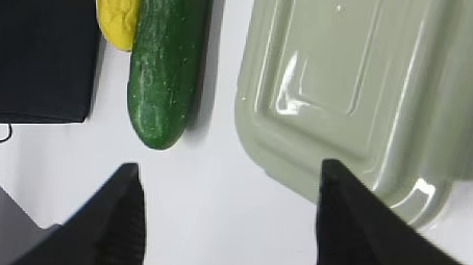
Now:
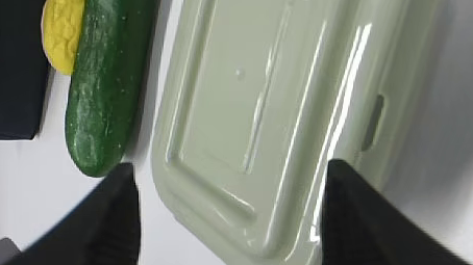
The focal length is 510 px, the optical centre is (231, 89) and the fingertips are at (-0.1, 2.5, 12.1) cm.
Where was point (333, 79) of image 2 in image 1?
[458, 1]
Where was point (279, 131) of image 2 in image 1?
[392, 65]
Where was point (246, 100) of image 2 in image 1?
[350, 36]
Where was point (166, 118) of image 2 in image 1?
[253, 71]
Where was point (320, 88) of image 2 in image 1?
[442, 13]
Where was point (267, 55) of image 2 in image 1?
out of view
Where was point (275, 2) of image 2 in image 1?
out of view
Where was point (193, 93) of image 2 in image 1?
[284, 39]
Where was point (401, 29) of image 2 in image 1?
out of view
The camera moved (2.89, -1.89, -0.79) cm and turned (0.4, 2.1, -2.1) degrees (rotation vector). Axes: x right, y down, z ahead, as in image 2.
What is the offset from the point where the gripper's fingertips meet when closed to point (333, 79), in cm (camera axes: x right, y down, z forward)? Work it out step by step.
In image 1: (458, 1)
Lens distortion: small
With the camera's turn undone = (458, 1) rotated by (-0.4, -2.1, 2.1) degrees = (439, 14)
Parallax in x = 439 - 333 = 106 px
Pixels from centre = 439 - 231 = 208 px
Depth = (focal length × move right - pixels from centre × move ahead) / parallax = (510 × 2.89 - 208 × (-0.79)) / 106 = (1473.9 - (-164.32)) / 106 = 1638.22 / 106 = 15.5 cm
Right of the camera = (x - centre x) × depth / focal length = (333 - 231) × 15.5 / 510 = 3.1 cm
Down from the camera = (y - centre y) × depth / focal length = (79 - 89) × 15.5 / 510 = -0.3 cm
Offset = (right, down, depth) - fingertips = (3.1, -0.3, 15.5) - (-0.1, 2.5, 12.1) = (3.2, -2.8, 3.4) cm
Between the fingers? no
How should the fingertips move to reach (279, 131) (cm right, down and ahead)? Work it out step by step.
In image 1: (392, 65)
Lens distortion: small
With the camera's turn undone = (392, 65) rotated by (-0.4, -2.1, 2.1) degrees = (372, 74)
Parallax in x = 372 - 279 = 93 px
Pixels from centre = 372 - 231 = 141 px
Depth = (focal length × move right - pixels from centre × move ahead) / parallax = (510 × 2.89 - 141 × (-0.79)) / 93 = (1473.9 - (-111.39)) / 93 = 1585.29 / 93 = 17.0 cm
Right of the camera = (x - centre x) × depth / focal length = (279 - 231) × 17.0 / 510 = 1.6 cm
Down from the camera = (y - centre y) × depth / focal length = (131 - 89) × 17.0 / 510 = 1.4 cm
Offset = (right, down, depth) - fingertips = (1.6, 1.4, 17.0) - (-0.1, 2.5, 12.1) = (1.7, -1.1, 4.9) cm
Between the fingers? no
